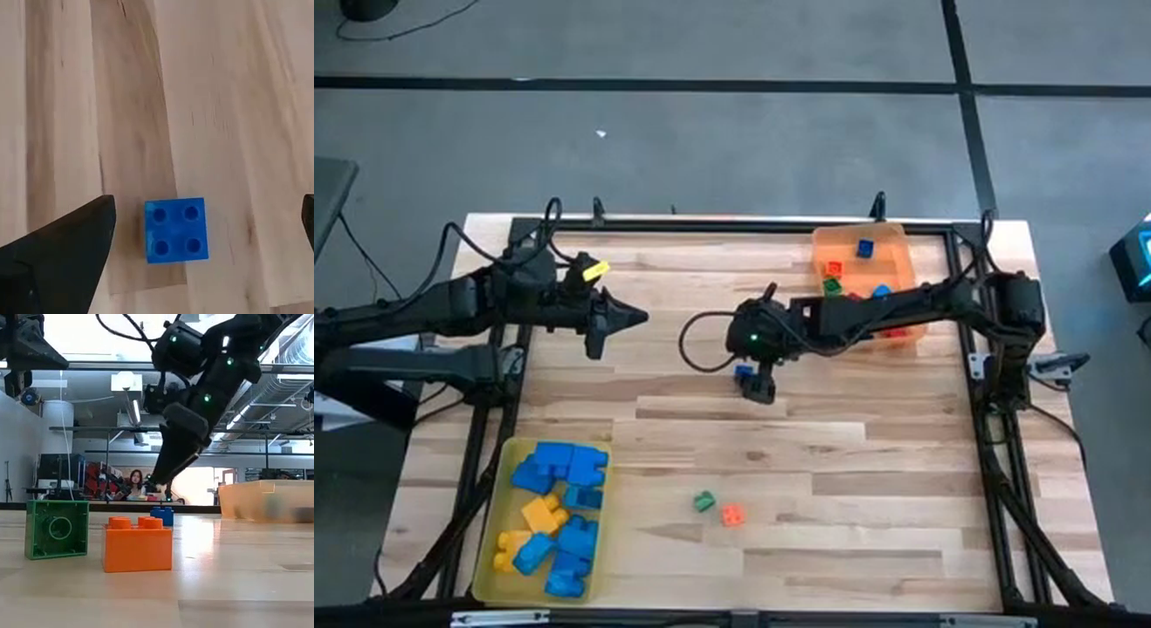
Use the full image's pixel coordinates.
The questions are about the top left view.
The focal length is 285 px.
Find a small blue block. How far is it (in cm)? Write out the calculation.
Position in the image: (175, 228)
Edges: (173, 199), (177, 263)
Apparent span = √((177 - 173)² + (263 - 199)²) = 64 px
Real span ≈ 3.1 cm
Depth = focal length · real span / apparent span = 285 · 3.1 / 64 = 13.8 cm
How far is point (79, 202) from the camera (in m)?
0.17
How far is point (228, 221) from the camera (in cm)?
16.6
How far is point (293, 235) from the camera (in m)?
0.17
